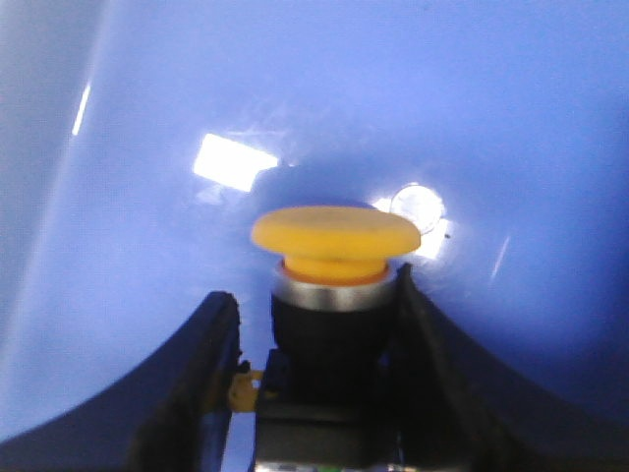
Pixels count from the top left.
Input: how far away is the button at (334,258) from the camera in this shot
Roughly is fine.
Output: 4 in
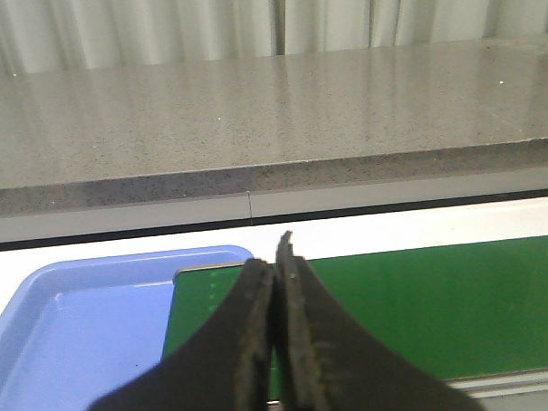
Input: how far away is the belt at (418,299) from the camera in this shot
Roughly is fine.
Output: 15 in
